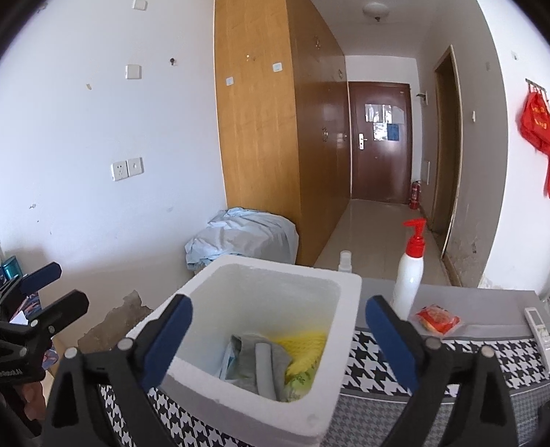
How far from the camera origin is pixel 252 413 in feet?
0.314

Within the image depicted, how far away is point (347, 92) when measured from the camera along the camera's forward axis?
3.009 m

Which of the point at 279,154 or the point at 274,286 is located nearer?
the point at 274,286

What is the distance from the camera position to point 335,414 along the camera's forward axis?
197mm

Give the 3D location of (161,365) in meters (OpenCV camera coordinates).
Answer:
(-0.046, 0.056, 0.068)

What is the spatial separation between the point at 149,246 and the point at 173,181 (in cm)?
39.7

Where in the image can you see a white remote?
(542, 338)

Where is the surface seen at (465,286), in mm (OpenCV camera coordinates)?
(1350, 422, 1099)

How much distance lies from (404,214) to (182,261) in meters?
2.917

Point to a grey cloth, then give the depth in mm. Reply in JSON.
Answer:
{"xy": [264, 365], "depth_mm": 217}

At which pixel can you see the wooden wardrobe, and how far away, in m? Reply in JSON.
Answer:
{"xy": [264, 132], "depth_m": 1.345}

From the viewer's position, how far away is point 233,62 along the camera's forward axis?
4.028ft

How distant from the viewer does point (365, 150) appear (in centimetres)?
330.4

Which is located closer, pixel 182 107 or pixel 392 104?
pixel 182 107

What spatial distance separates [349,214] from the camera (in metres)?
3.007

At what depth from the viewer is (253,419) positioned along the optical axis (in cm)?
9.3

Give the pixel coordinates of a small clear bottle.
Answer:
(346,261)

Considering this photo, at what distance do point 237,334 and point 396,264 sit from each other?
1.887 metres

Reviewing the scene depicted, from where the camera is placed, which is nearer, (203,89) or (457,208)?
(203,89)

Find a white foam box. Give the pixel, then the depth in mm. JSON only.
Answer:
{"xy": [344, 288], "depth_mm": 205}

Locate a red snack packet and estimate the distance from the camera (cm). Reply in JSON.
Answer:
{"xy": [437, 319], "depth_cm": 28.6}

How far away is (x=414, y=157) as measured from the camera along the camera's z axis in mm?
2972

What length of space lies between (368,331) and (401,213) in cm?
309.0
